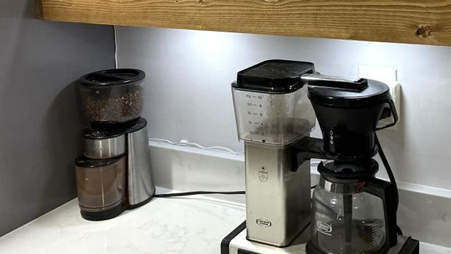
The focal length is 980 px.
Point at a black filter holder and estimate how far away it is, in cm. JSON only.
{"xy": [350, 118], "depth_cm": 145.5}
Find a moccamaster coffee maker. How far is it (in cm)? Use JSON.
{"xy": [343, 186], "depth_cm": 148.8}
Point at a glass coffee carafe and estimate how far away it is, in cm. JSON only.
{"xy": [349, 215], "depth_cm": 149.7}
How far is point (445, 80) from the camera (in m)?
1.57
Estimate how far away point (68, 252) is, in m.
1.60
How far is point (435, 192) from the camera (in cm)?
158.7
